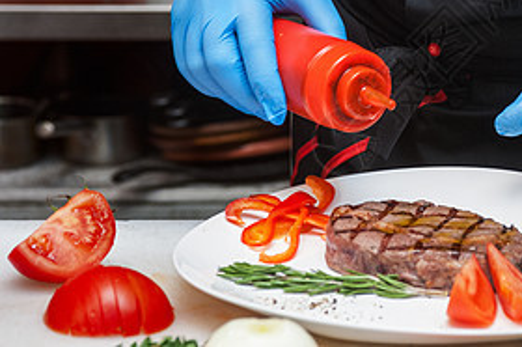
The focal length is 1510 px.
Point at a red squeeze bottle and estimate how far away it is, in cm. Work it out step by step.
Position in the image: (330, 77)
Edge pixels: (274, 38), (381, 114)
Apparent span = √((381 − 274)² + (114 − 38)²) = 131 px
Real span ≈ 8.1 cm
Depth = focal length × real span / apparent span = 1510 × 8.1 / 131 = 93.4 cm
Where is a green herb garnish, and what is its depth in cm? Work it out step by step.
Position in the image: (319, 280)
Edge pixels: (219, 271), (444, 293)
Apparent span = √((444 − 219)² + (293 − 271)²) = 226 px
Real span ≈ 14.0 cm
Depth = focal length × real span / apparent span = 1510 × 14.0 / 226 = 93.5 cm
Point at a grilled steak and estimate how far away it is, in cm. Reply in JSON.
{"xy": [418, 241], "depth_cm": 95.9}
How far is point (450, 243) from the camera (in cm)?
95.6
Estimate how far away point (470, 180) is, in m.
1.086
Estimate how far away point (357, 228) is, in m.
0.976
